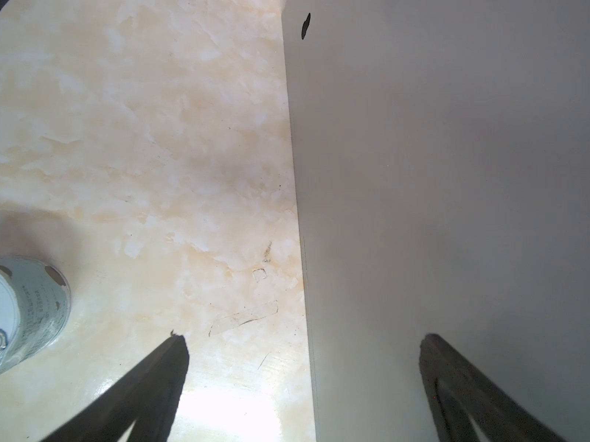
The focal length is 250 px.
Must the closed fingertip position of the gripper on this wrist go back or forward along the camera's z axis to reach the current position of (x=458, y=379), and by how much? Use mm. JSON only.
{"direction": "back", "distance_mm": 23}

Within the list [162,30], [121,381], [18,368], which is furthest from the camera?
[162,30]

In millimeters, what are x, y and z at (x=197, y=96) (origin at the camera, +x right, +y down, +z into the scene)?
(-103, -124, 259)

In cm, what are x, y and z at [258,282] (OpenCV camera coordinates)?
(-3.7, 5.8, 25.9)

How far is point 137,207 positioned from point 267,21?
0.254 meters

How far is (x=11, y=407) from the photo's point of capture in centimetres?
19.1

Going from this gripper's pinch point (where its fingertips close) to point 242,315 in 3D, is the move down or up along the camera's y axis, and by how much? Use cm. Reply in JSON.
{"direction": "down", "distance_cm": 4.0}

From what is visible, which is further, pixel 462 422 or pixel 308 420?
pixel 308 420

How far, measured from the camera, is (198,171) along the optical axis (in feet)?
0.823

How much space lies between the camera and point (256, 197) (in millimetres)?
268

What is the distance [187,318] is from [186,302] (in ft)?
0.046

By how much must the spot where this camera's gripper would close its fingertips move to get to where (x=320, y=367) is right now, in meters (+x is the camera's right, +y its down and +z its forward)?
(0.023, 0.085, 0.147)

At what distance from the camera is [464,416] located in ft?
0.258

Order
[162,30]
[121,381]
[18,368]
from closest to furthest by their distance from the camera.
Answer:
1. [121,381]
2. [18,368]
3. [162,30]

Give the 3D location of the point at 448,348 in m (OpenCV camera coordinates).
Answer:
(0.051, 0.039, 0.082)

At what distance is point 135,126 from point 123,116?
13 mm

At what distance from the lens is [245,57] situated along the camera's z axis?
281 millimetres

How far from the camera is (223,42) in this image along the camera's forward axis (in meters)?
0.275

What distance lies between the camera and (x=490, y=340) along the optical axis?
9.1 centimetres

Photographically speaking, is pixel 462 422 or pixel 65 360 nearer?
pixel 462 422

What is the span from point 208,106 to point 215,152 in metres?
0.048

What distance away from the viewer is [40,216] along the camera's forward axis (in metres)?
0.206

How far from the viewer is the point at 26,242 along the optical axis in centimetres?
20.2

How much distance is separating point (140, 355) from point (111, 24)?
0.955 ft

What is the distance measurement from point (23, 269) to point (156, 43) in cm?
22.0

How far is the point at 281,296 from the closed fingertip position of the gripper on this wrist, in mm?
172

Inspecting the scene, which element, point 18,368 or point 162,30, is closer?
point 18,368
